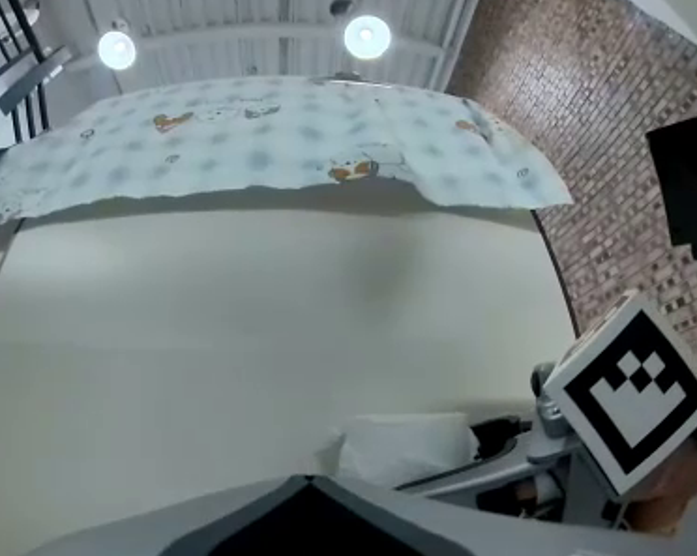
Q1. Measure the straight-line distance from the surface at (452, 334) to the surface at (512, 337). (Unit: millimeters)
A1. The surface at (512, 337) lies at a distance from the surface at (452, 334) of about 83 mm.

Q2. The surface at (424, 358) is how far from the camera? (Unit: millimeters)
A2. The estimated depth of the surface at (424, 358) from the camera is 288 mm.

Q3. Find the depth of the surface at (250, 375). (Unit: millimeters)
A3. The picture puts the surface at (250, 375) at a depth of 252 mm.

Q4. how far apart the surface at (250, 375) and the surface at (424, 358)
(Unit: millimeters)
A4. The surface at (424, 358) lies at a distance from the surface at (250, 375) of about 181 mm.

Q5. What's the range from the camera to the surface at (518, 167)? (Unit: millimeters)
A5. The surface at (518, 167) sits 478 mm from the camera.

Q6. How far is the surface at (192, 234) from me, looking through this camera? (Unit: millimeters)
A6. The picture puts the surface at (192, 234) at a depth of 333 mm.

